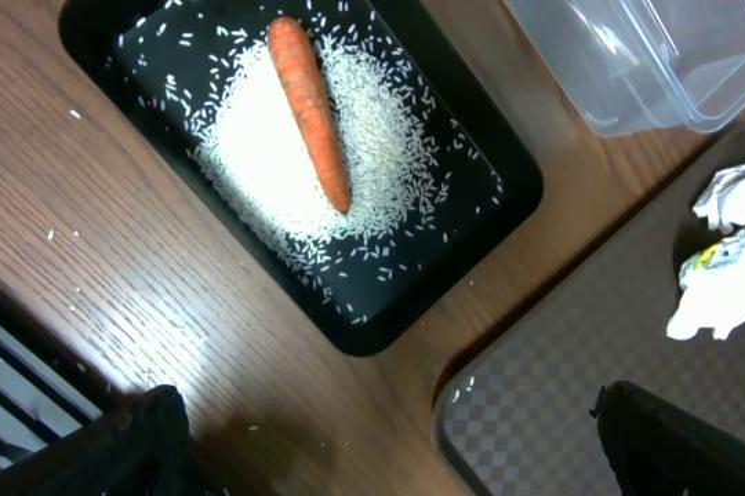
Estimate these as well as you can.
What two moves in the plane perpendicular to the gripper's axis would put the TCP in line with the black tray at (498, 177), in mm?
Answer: Right: 83 millimetres; down: 30 millimetres.
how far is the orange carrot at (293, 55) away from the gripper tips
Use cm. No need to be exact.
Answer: 25 centimetres.
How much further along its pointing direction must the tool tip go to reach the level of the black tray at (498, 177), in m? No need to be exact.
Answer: 0.26 metres.
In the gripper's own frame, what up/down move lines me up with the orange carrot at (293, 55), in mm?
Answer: Up: 58 millimetres.
